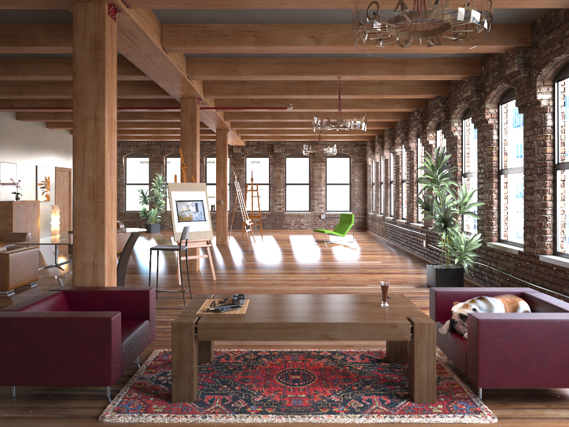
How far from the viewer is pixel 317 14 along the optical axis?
5492mm

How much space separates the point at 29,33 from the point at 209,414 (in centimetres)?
493

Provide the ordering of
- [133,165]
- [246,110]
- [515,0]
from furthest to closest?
[133,165]
[246,110]
[515,0]

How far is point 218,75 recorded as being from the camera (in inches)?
286

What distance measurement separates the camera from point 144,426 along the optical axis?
117 inches

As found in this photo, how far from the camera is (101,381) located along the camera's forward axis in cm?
319

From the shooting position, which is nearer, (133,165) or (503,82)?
(503,82)

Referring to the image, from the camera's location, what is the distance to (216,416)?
10.0 ft

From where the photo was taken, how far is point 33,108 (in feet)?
31.3

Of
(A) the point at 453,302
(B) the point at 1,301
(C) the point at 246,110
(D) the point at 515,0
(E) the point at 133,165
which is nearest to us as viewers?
(A) the point at 453,302

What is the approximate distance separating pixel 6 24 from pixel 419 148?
862 cm

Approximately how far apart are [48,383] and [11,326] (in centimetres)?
44

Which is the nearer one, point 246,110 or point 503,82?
point 503,82

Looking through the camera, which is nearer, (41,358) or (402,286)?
(41,358)

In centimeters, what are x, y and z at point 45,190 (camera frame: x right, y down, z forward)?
(-634, -1, 1306)

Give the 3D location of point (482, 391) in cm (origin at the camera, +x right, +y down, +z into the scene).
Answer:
(140, 142, 348)

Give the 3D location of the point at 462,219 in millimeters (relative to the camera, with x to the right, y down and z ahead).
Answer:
(3091, 498, 8571)

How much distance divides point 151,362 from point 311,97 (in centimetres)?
595

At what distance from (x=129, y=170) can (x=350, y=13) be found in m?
14.3

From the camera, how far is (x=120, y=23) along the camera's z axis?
488 centimetres

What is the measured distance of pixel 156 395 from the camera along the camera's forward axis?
3365 mm

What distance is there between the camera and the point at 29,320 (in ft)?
10.5

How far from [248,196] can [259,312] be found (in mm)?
14653
